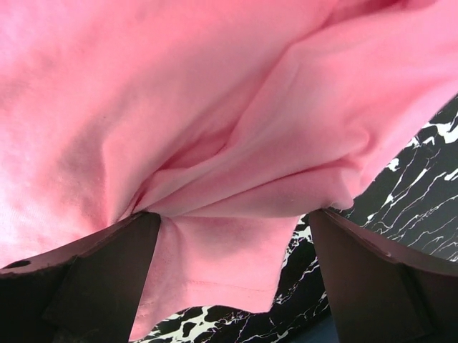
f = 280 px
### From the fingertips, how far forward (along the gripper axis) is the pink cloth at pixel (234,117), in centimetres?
2.0 centimetres.

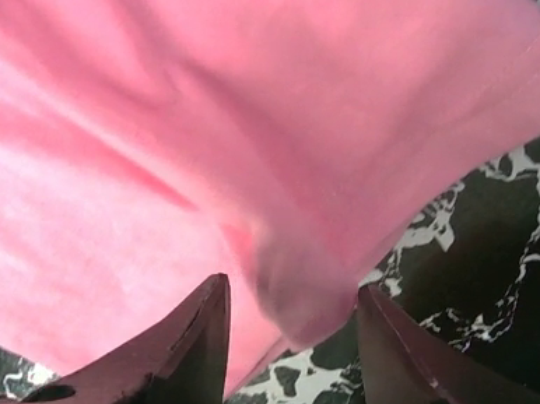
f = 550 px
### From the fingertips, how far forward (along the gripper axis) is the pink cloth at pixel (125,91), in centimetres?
4.0 centimetres.

